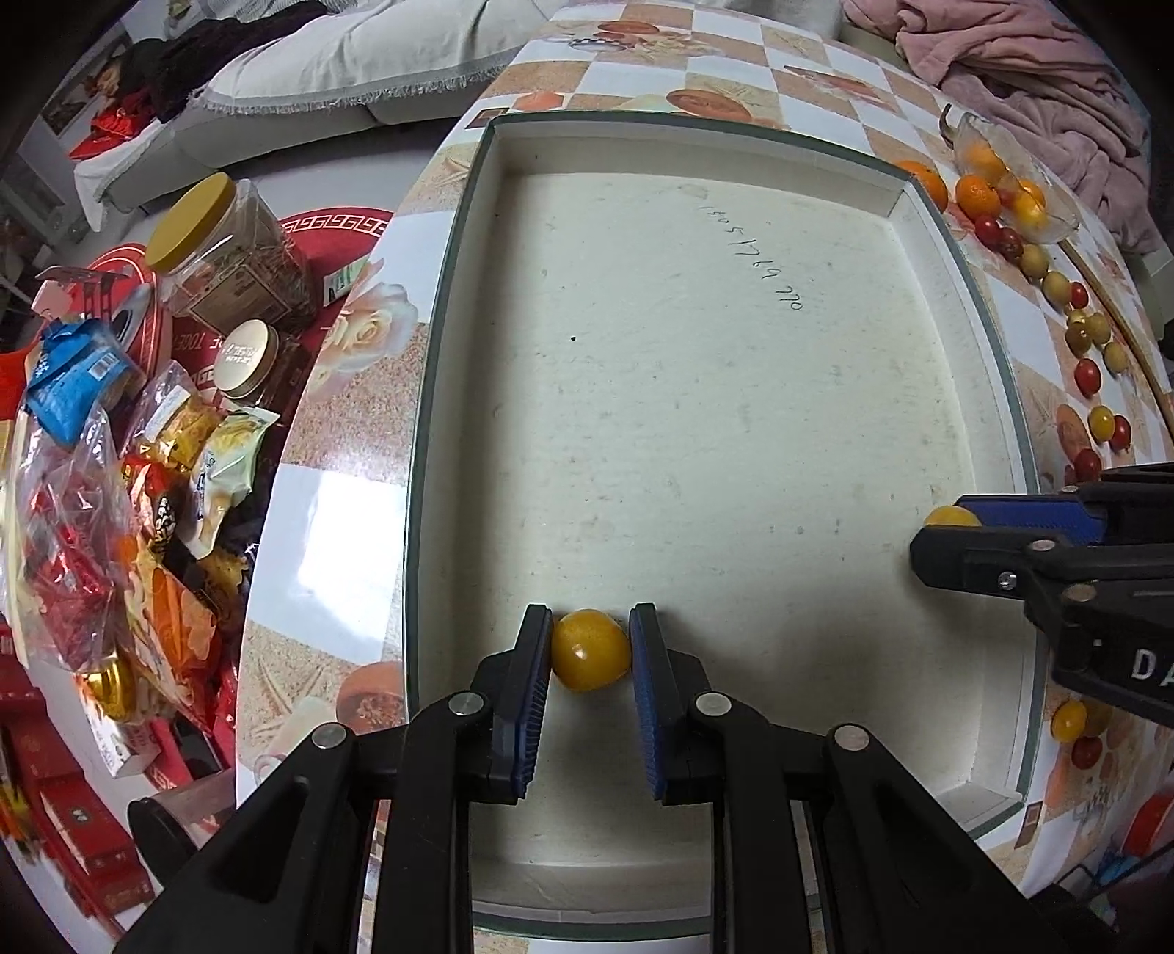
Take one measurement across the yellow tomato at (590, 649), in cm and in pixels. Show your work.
Actual size ≈ 2.1 cm
Opposite edges: (582, 609), (598, 690)
Size in the image = sqrt((598 - 582)^2 + (690 - 609)^2) = 83 px
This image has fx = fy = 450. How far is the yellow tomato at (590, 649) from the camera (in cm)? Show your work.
Distance = focal length * actual size / size in the image = 450 * 2.1 / 83 = 11.4 cm
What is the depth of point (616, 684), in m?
0.125
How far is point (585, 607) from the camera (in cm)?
13.0
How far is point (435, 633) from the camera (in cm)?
11.5
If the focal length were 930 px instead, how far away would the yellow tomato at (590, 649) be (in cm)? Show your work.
Distance = focal length * actual size / size in the image = 930 * 2.1 / 83 = 23.5 cm
